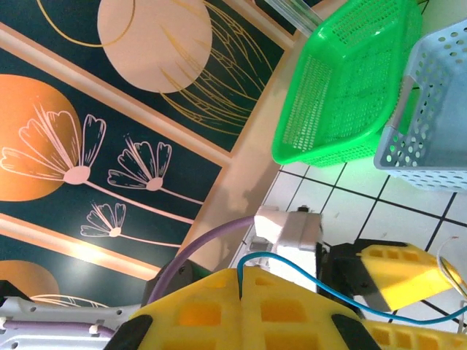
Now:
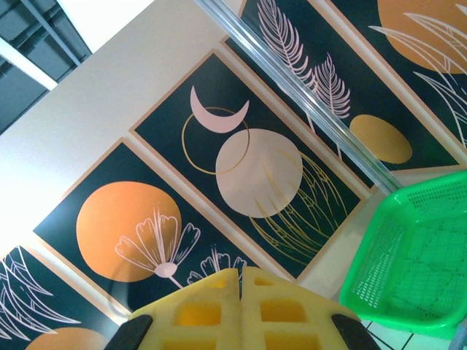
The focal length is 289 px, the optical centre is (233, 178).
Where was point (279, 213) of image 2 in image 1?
[195, 82]
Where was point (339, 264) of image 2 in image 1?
[272, 126]
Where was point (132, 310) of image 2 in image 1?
[53, 228]
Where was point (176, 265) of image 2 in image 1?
[88, 167]
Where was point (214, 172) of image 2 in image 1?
[99, 44]
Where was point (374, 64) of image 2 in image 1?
out of view
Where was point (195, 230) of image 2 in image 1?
[98, 121]
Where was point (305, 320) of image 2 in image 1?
on the gripper
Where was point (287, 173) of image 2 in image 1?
[194, 31]
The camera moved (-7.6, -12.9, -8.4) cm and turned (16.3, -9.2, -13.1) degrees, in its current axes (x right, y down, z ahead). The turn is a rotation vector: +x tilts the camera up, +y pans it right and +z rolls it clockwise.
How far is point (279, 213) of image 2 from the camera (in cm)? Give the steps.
In image 1: (195, 82)
Lens distortion: small
Corrected for the turn = (195, 82) rotated by (-16.3, 9.2, 13.1) degrees = (255, 167)
Parallax in y = 167 - 213 = -46 px
Pixels from centre = 167 - 178 = -11 px
Depth = (focal length * move down - pixels from centre * move ahead) / parallax = (289 * (-12.9) - (-11) * (-8.4)) / (-46) = (-3728.1 - 92.4) / (-46) = -3820.5 / (-46) = 83.1 cm
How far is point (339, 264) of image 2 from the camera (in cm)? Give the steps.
In image 1: (272, 126)
Lens distortion: small
Corrected for the turn = (272, 126) rotated by (-16.3, 9.2, 13.1) degrees = (322, 224)
Parallax in y = 224 - 264 = -40 px
Pixels from centre = 224 - 178 = 46 px
Depth = (focal length * move down - pixels from centre * move ahead) / parallax = (289 * (-12.9) - 46 * (-8.4)) / (-40) = (-3728.1 - (-386.4)) / (-40) = -3341.7 / (-40) = 83.5 cm
